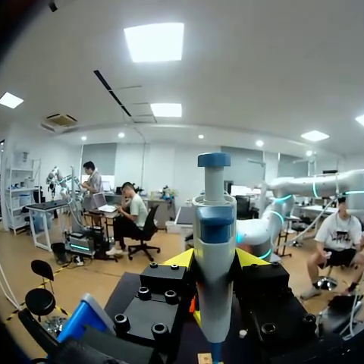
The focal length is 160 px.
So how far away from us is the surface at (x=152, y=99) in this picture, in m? 2.54
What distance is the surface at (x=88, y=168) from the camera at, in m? 2.84
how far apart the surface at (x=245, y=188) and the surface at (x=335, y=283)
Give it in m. 4.36
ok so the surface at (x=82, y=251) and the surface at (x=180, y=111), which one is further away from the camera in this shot surface at (x=180, y=111)
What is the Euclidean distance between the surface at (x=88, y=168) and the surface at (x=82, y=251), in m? 1.56
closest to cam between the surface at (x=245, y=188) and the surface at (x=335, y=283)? surface at (x=335, y=283)
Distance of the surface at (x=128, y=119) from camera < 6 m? yes
